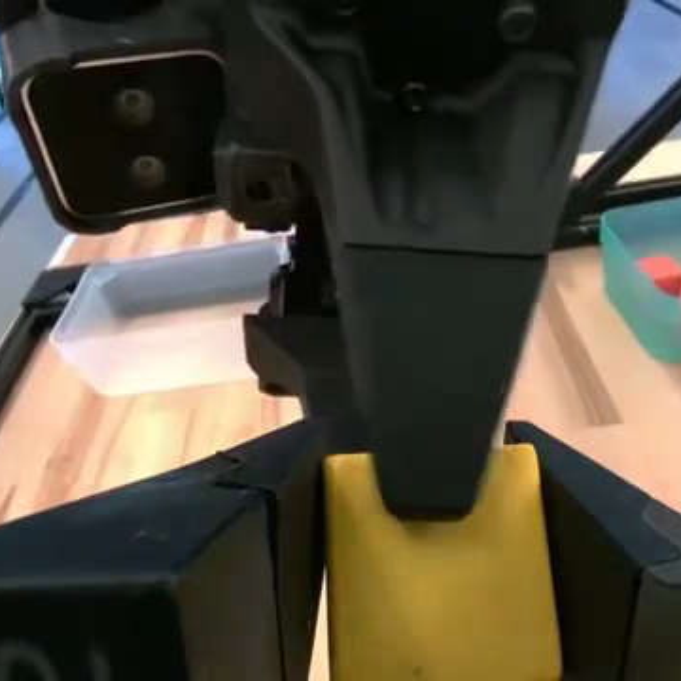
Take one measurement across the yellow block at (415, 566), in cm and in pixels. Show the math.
Real size ≈ 2.9 cm
Edges: (327, 570), (550, 562)
Apparent size = √((550 − 327)² + (570 − 562)²) = 223 px
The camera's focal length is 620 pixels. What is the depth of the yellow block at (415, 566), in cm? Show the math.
Depth = focal length × real size ÷ apparent size = 620 × 2.9 ÷ 223 = 8.1 cm
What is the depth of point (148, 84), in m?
0.13
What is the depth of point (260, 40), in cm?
9.0
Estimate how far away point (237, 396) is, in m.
0.50
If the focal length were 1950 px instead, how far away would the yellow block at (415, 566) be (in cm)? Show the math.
Depth = focal length × real size ÷ apparent size = 1950 × 2.9 ÷ 223 = 25.4 cm
